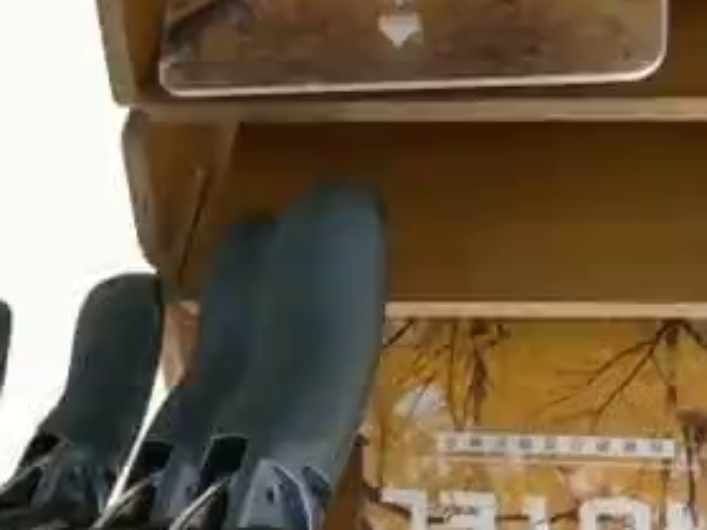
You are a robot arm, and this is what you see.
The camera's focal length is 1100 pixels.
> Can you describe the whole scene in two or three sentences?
Dark, rounded gripper fingers reach up from the lower left in front of a brown, wood-like shelf unit. A yellow-gold panel with branch patterns and large pale lettering is at the lower right, and a brownish panel with rounded corners and a pale heart-like mark is at the top. The background on the left is bright white.
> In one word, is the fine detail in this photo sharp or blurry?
Blurry
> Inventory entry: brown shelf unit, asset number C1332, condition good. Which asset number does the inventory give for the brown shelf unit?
The shelf unit's asset number is C1332.
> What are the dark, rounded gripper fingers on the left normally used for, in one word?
Grasping
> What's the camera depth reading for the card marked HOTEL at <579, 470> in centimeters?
It's roughly 15.1 centimeters from the lens.
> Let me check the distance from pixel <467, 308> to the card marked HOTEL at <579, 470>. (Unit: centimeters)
Straight line: 2.8 centimeters.
